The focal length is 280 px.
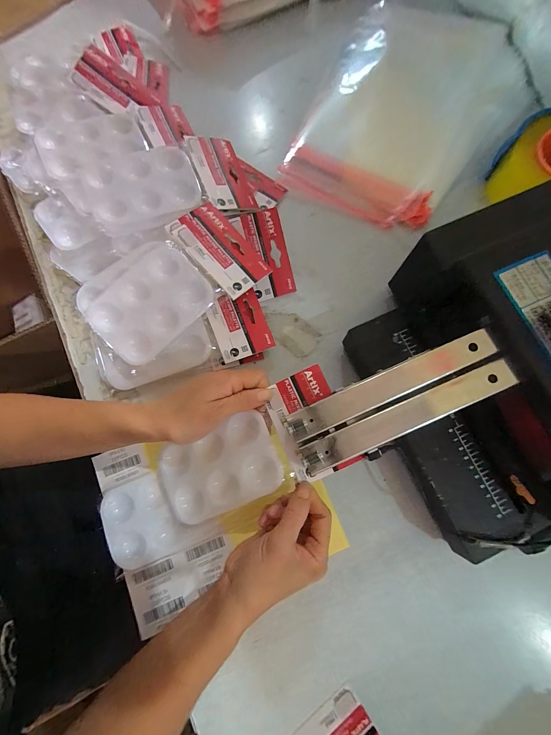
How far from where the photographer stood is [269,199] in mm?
401

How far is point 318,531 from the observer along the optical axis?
0.237m

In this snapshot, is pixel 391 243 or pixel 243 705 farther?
pixel 391 243

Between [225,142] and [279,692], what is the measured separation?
2.090 ft

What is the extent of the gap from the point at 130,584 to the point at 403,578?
0.296 m

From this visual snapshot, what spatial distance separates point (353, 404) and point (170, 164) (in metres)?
0.352

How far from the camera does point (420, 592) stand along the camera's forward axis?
281mm

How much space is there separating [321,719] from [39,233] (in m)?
0.665

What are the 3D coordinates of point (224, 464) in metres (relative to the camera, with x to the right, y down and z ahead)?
(-0.051, 0.097, 0.263)

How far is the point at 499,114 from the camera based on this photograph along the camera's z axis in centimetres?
44.2

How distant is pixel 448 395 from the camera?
9.25 inches

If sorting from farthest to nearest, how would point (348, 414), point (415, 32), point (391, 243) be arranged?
1. point (415, 32)
2. point (391, 243)
3. point (348, 414)

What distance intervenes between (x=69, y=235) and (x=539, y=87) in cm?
69.1

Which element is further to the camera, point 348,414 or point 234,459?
point 234,459

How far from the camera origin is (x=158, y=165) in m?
0.350

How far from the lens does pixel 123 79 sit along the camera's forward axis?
1.339ft

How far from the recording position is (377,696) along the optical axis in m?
0.249

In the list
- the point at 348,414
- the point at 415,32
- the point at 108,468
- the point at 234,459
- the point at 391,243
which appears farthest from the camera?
the point at 415,32

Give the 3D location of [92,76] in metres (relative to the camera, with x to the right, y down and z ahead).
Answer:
(-0.242, -0.378, 0.394)

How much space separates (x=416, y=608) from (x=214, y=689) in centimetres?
22.5

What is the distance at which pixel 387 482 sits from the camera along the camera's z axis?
310mm

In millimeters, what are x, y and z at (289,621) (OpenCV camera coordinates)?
(15, 270, 271)

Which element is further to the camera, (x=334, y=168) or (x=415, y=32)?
(x=415, y=32)
